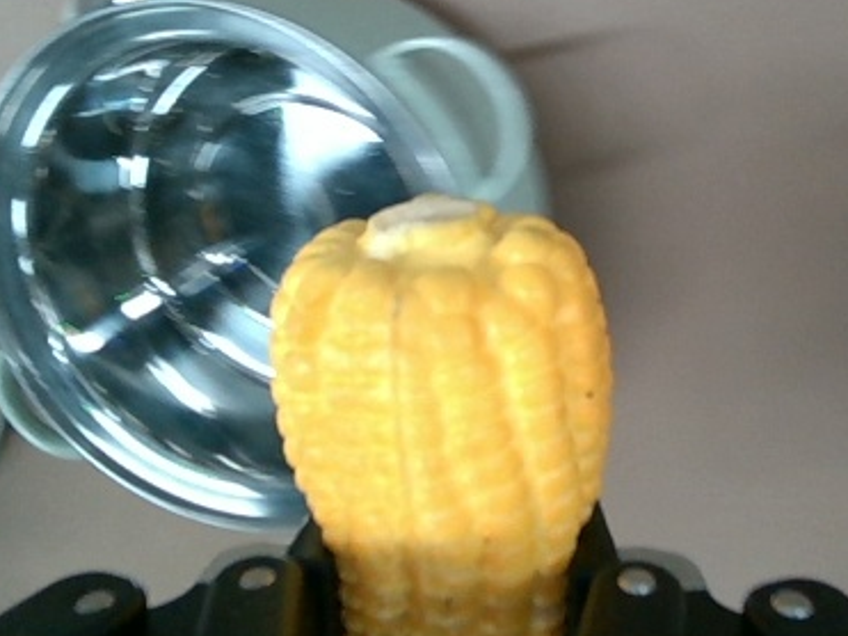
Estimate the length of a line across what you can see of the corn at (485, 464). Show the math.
Real size ~ 4.2 cm
Edges: (291, 464), (602, 464)
Size in pixels = 602 - 291 = 311 px
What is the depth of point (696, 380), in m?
0.475
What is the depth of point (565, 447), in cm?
11.6
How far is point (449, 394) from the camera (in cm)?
10.9
